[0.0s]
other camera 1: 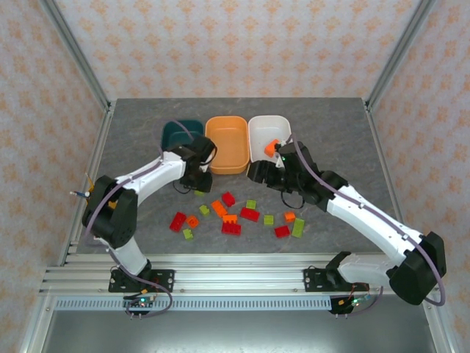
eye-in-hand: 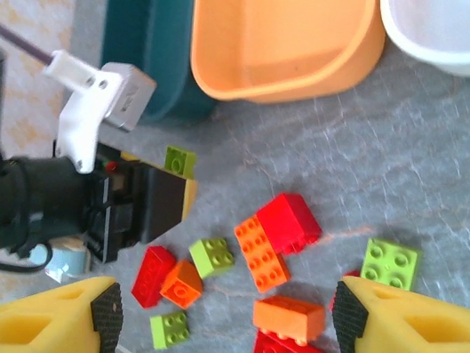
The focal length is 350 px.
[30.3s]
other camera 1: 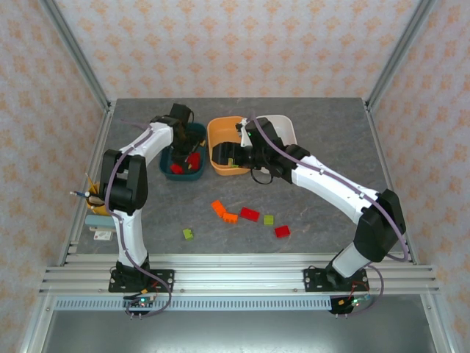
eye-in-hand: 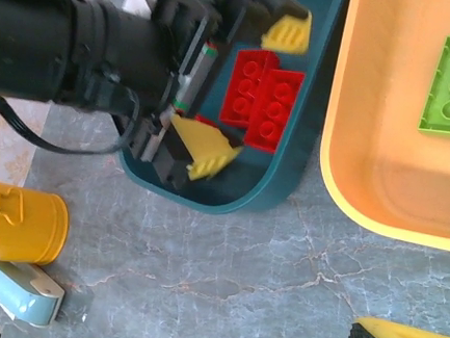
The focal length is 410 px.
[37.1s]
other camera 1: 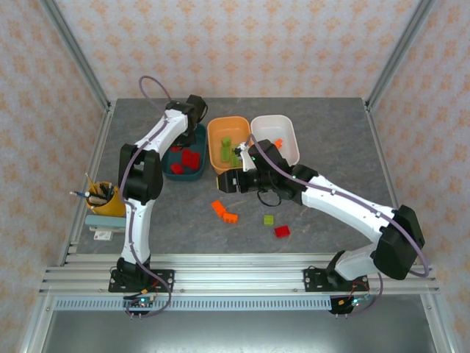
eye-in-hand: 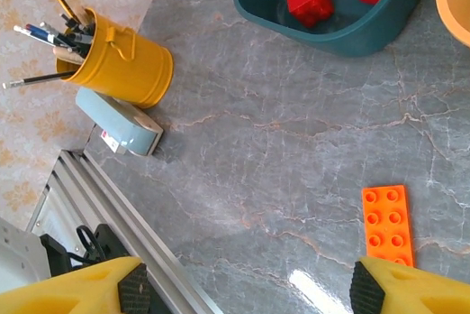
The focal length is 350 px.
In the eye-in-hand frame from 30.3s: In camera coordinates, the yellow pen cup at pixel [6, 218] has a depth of 17.0 inches.
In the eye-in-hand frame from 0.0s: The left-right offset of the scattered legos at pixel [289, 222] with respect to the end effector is 1.9 inches to the right.
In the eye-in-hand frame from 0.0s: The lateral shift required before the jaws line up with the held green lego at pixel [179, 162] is 1.6 inches to the left.
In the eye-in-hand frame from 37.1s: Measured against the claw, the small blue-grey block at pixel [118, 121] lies left.
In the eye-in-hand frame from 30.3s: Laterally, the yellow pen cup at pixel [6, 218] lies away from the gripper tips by 7.0 inches to the left.
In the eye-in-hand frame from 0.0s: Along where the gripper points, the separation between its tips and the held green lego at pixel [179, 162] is 8.0 inches.
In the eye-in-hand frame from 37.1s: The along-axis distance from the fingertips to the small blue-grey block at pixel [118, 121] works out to 13.2 inches.
